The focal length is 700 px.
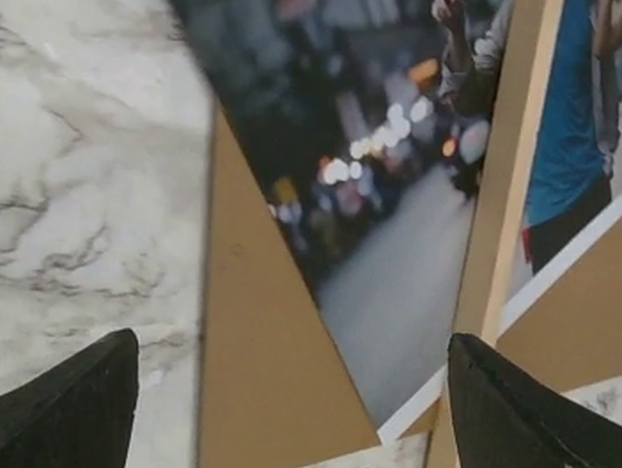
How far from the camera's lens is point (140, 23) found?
26.4 centimetres

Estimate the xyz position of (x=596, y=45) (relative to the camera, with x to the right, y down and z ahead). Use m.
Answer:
(0.173, -0.114, 0.420)

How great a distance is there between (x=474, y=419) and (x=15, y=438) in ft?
0.251

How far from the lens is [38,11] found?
24.2 centimetres

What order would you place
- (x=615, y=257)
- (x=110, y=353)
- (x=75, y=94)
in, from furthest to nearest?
(x=615, y=257) → (x=75, y=94) → (x=110, y=353)

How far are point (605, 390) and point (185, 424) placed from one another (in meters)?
0.349

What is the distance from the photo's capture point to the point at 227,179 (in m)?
0.292

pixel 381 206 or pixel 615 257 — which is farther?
pixel 615 257

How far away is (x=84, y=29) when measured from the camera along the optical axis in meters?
0.252

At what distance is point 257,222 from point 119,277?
63 mm

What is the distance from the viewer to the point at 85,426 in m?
0.116

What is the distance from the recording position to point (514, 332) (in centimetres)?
42.9

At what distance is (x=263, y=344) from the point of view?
1.045ft

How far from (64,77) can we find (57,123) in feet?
0.054

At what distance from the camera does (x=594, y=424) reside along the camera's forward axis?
9.3cm

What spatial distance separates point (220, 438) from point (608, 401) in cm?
34.3

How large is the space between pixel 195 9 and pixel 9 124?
0.082m

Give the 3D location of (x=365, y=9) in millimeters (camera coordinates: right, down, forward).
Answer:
(25, -101, 316)

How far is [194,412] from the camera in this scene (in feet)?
1.011

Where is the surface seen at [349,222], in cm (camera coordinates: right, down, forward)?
(1.9, -0.5, 33.4)

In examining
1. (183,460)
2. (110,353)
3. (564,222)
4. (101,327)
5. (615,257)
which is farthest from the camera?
(615,257)

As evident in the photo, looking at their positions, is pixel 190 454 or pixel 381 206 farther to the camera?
pixel 381 206

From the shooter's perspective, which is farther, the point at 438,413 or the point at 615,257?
the point at 615,257
